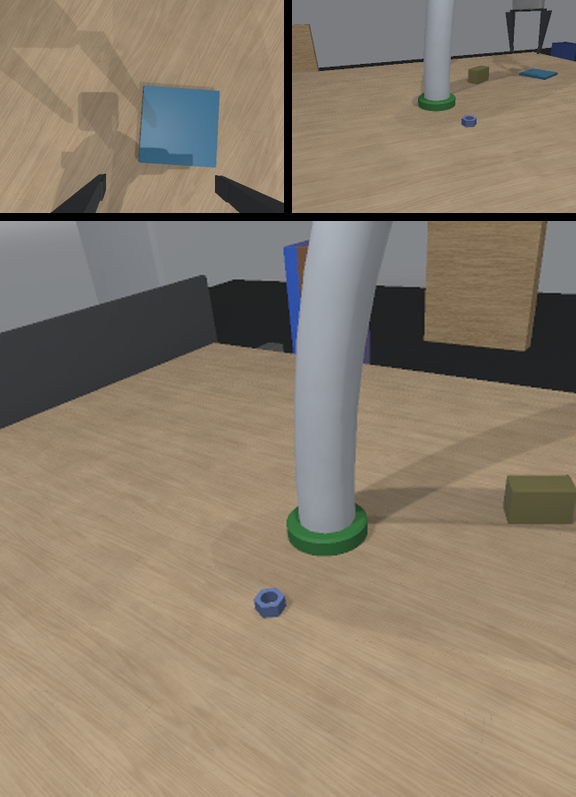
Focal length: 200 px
In the real scene, pixel (188, 181) and pixel (258, 95) are separated by 5.3 inches, point to point.
The distance from pixel (174, 153) to the tile seen at (179, 126) is 1.2 inches.
The photo places the tile seen at (179, 126) at a depth of 8.9 inches.
As the crow flies, pixel (167, 14) to pixel (109, 10) is 2.7 inches.
